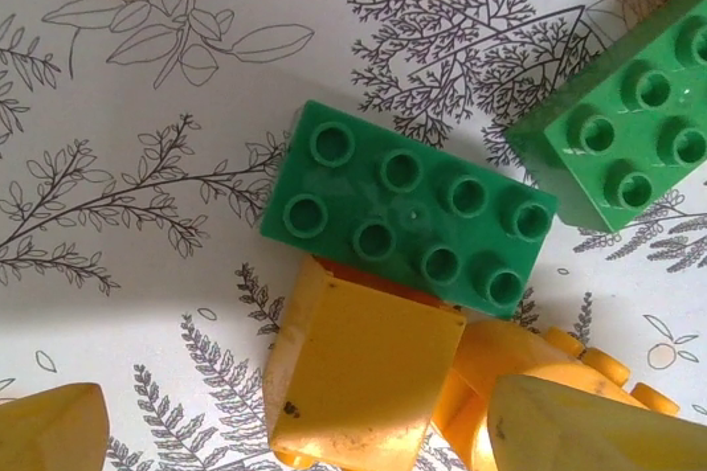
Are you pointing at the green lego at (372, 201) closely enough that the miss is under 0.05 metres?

yes

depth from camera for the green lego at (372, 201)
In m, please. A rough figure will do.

0.11

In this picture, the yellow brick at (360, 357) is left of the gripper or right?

right

